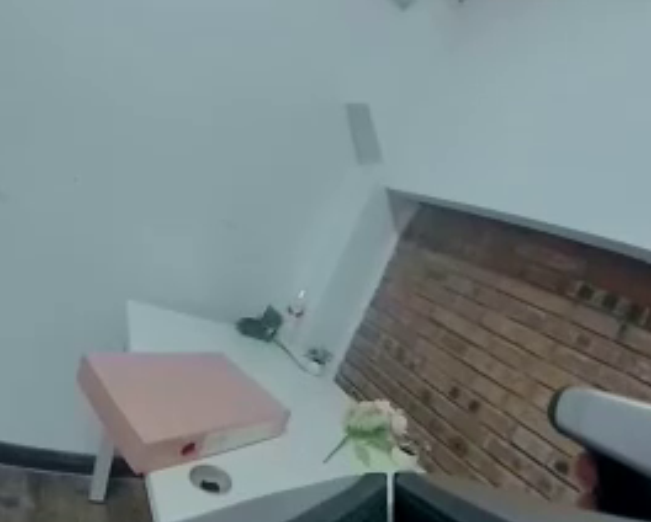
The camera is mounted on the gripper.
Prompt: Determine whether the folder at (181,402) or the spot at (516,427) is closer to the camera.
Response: The folder at (181,402).

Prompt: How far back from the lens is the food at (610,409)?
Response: I can't spot any food.

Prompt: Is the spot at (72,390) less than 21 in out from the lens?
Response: No.

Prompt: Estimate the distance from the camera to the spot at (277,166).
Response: Around 50.9 in.

